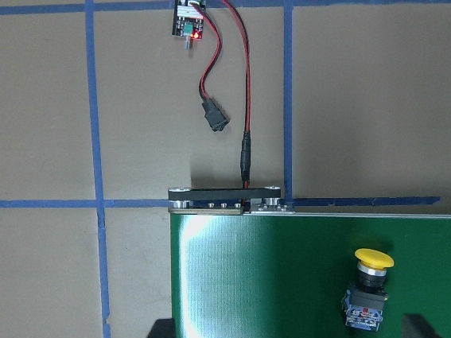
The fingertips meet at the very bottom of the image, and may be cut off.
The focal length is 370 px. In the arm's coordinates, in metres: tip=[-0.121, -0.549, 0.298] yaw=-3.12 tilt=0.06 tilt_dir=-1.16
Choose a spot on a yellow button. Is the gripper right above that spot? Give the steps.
Yellow button: pixel (374, 258)
Spot straight below the gripper: (275, 233)
Offset right in the picture ≈ 0.099 m
Offset up in the picture ≈ -0.024 m
Picture right, in the arm's axes = (cos(yaw), sin(yaw)) = (cos(-3.12), sin(-3.12)) = (-1.000, -0.022)
Picture up, in the arm's axes = (-sin(yaw), cos(yaw)) = (0.022, -1.000)
Move = offset right * picture right + offset up * picture up = 0.099 * (-1.000, -0.022) + (-0.024) * (0.022, -1.000) = (-0.100, 0.022) m
Target = tip + move = (-0.121, -0.549) + (-0.100, 0.022) = (-0.221, -0.527) m
Length of the move = sqrt((-0.100)^2 + 0.022^2) = 0.102 m
Lined up (within 0.02 m)? 0.102 >= 0.02, so no
